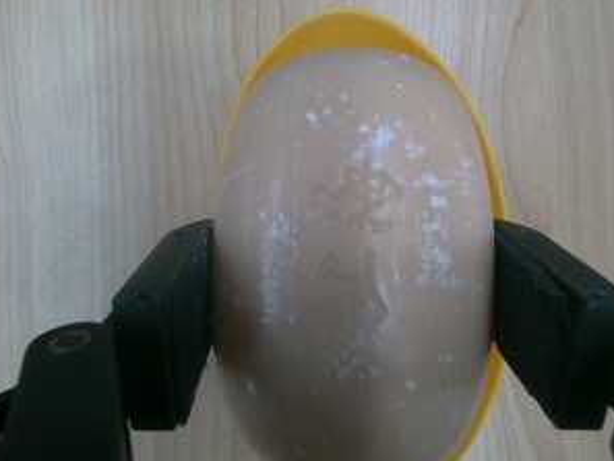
Who's closer to the camera, the point at column 247, row 170 or the point at column 584, row 9? point at column 247, row 170
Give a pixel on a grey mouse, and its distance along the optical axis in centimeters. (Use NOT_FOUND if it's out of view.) NOT_FOUND
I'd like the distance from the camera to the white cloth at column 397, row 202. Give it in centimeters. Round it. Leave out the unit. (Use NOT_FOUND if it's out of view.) NOT_FOUND
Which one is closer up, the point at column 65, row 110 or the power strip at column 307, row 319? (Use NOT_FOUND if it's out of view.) NOT_FOUND
Can the camera see the soap right now? Yes
